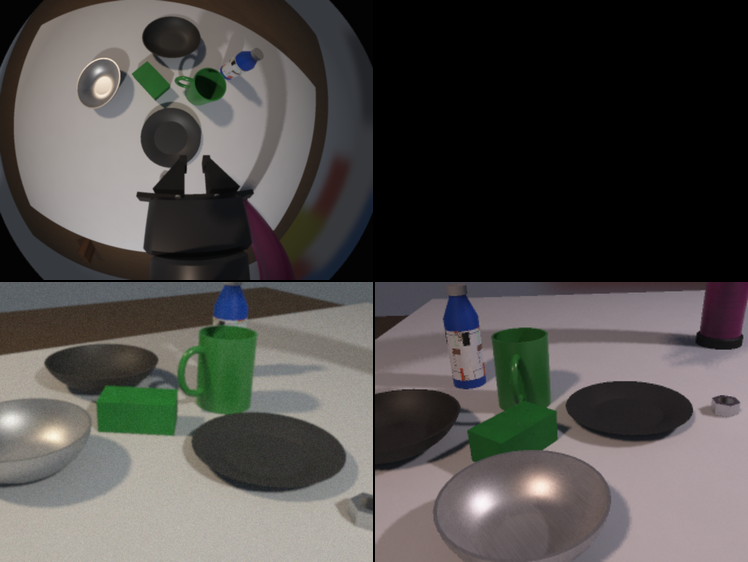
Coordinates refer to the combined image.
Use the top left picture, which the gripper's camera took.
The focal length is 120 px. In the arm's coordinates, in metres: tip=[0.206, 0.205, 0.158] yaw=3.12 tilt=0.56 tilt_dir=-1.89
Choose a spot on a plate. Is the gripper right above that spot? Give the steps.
Plate: pixel (170, 136)
Spot straight below the gripper: (175, 135)
Offset right in the picture ≈ -0.016 m
Offset up in the picture ≈ -0.003 m
Picture right, in the arm's axes = (cos(yaw), sin(yaw)) = (cos(3.12), sin(3.12)) = (-1.000, 0.022)
Picture up, in the arm's axes = (-sin(yaw), cos(yaw)) = (-0.022, -1.000)
Move = offset right · picture right + offset up · picture up = -0.016 · (-1.000, 0.022) + (-0.003) · (-0.022, -1.000) = (0.016, 0.003) m
New position = tip + move = (0.206, 0.205) + (0.016, 0.003) = (0.222, 0.208) m
Length of the move = √(0.016² + 0.003²) = 0.016 m
Lined up (within 0.02 m)? 0.016 < 0.02, so yes
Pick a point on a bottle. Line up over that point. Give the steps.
Bottle: pixel (241, 63)
Spot straight below the gripper: (175, 135)
Offset right in the picture ≈ 0.145 m
Offset up in the picture ≈ 0.189 m
Picture right, in the arm's axes = (cos(yaw), sin(yaw)) = (cos(3.12), sin(3.12)) = (-1.000, 0.022)
Picture up, in the arm's axes = (-sin(yaw), cos(yaw)) = (-0.022, -1.000)
Move = offset right · picture right + offset up · picture up = 0.145 · (-1.000, 0.022) + 0.189 · (-0.022, -1.000) = (-0.149, -0.186) m
New position = tip + move = (0.206, 0.205) + (-0.149, -0.186) = (0.057, 0.019) m
Length of the move = √((-0.149)² + (-0.186)²) = 0.238 m
Lined up already (within 0.02 m)? 0.238 ≥ 0.02, so no
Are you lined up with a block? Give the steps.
Block: pixel (151, 80)
Spot straight below the gripper: (175, 135)
Offset right in the picture ≈ -0.066 m
Offset up in the picture ≈ 0.146 m
Picture right, in the arm's axes = (cos(yaw), sin(yaw)) = (cos(3.12), sin(3.12)) = (-1.000, 0.022)
Picture up, in the arm's axes = (-sin(yaw), cos(yaw)) = (-0.022, -1.000)
Move = offset right · picture right + offset up · picture up = -0.066 · (-1.000, 0.022) + 0.146 · (-0.022, -1.000) = (0.063, -0.147) m
New position = tip + move = (0.206, 0.205) + (0.063, -0.147) = (0.269, 0.058) m
Length of the move = √(0.063² + (-0.147)²) = 0.160 m
Lined up (within 0.02 m)? 0.160 ≥ 0.02, so no
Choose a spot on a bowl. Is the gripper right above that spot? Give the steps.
Bowl: pixel (98, 83)
Spot straight below the gripper: (175, 135)
Offset right in the picture ≈ -0.236 m
Offset up in the picture ≈ 0.166 m
Picture right, in the arm's axes = (cos(yaw), sin(yaw)) = (cos(3.12), sin(3.12)) = (-1.000, 0.022)
Picture up, in the arm's axes = (-sin(yaw), cos(yaw)) = (-0.022, -1.000)
Move = offset right · picture right + offset up · picture up = -0.236 · (-1.000, 0.022) + 0.166 · (-0.022, -1.000) = (0.232, -0.171) m
New position = tip + move = (0.206, 0.205) + (0.232, -0.171) = (0.438, 0.034) m
Length of the move = √(0.232² + (-0.171)²) = 0.288 m
Lined up (within 0.02 m)? 0.288 ≥ 0.02, so no
